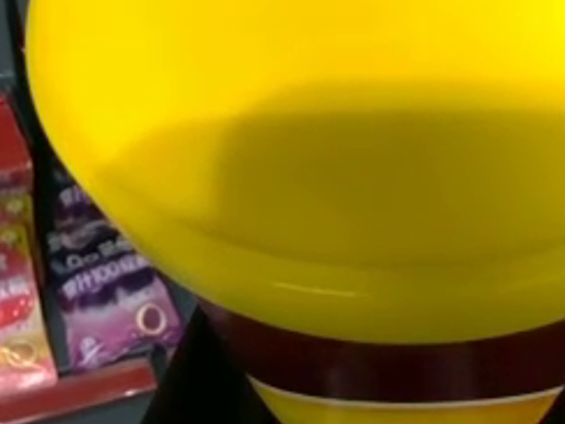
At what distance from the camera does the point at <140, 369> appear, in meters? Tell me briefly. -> In this image, the depth of the point at <140, 369> is roughly 0.738m.
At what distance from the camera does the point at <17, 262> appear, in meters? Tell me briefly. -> In this image, the depth of the point at <17, 262> is roughly 0.748m.
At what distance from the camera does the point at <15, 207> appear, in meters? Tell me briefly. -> In this image, the depth of the point at <15, 207> is roughly 0.792m.
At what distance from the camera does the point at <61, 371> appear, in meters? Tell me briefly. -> In this image, the depth of the point at <61, 371> is roughly 0.730m.
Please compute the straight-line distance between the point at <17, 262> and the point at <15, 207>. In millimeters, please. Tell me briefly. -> distance from the point at <17, 262> to the point at <15, 207> is roughly 71mm
